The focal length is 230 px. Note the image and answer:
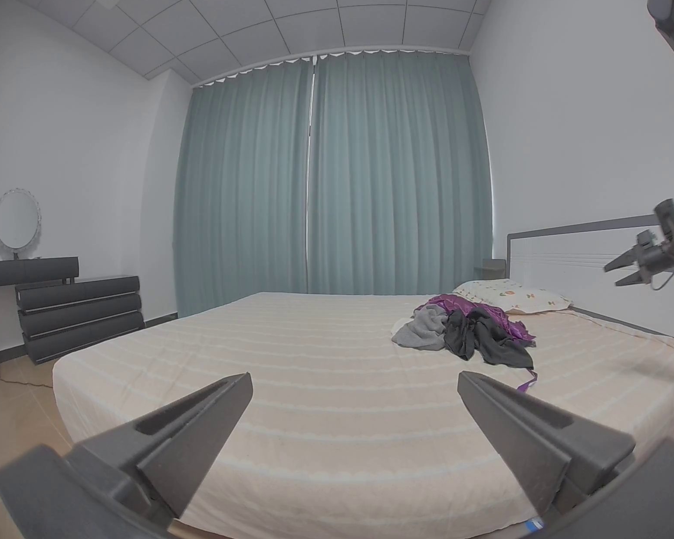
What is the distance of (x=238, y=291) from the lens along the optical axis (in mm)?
2157

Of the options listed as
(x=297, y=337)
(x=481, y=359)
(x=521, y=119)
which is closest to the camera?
(x=481, y=359)

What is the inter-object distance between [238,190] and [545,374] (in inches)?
98.62

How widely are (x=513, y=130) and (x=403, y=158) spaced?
944 millimetres

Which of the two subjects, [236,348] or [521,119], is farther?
[521,119]

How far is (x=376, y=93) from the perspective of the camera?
1.81 m

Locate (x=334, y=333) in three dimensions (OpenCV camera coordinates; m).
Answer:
(-0.011, 0.240, 0.826)

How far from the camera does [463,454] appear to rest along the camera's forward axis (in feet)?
0.81

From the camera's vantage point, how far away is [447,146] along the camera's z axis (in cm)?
174.3

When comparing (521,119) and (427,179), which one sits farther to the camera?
(427,179)

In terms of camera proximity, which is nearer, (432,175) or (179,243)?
(432,175)

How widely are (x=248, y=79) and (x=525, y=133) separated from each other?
2.81 meters

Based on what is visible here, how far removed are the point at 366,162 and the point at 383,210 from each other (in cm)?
46.2

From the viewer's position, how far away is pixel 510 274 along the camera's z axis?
138.6 cm

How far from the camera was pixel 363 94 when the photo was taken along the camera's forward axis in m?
1.82

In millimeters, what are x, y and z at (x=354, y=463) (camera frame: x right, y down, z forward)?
(21, 285, 266)

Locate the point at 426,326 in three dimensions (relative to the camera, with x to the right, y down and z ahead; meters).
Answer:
(0.287, 0.184, 0.675)

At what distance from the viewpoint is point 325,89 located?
6.163ft

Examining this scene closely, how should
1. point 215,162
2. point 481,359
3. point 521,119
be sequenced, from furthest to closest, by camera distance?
point 215,162 → point 521,119 → point 481,359

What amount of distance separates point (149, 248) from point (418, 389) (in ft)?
8.75

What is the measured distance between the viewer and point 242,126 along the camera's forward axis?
80.63 inches

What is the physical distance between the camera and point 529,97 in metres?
0.94

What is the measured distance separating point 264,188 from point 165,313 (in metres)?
1.76
